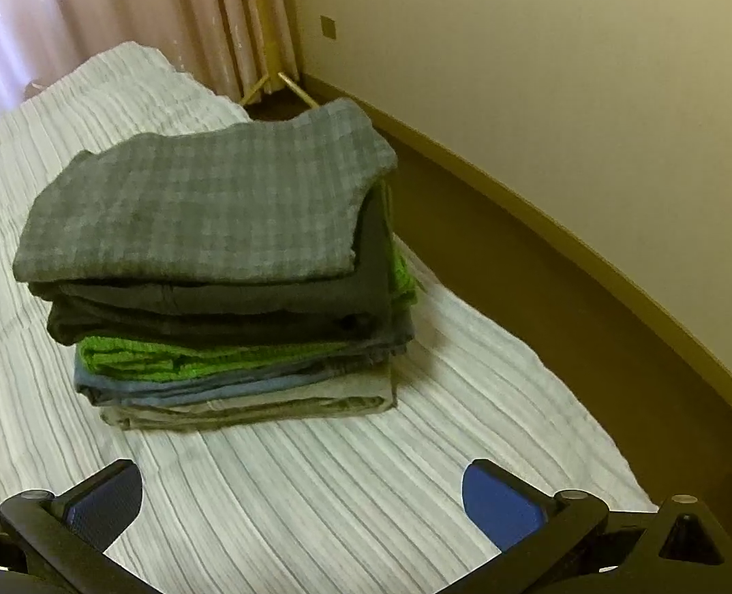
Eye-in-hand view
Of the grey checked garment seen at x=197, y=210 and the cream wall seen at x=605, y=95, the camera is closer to the grey checked garment.
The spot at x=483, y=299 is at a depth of 1365 millimetres.
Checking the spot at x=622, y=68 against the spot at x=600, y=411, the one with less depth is the spot at x=622, y=68.
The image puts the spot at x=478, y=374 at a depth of 487 millimetres.
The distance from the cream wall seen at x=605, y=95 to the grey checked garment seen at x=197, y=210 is 1033 millimetres.
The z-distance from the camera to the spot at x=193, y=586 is 342 millimetres.
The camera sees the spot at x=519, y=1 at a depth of 1069 millimetres.
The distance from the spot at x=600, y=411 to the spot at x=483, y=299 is 432 millimetres.
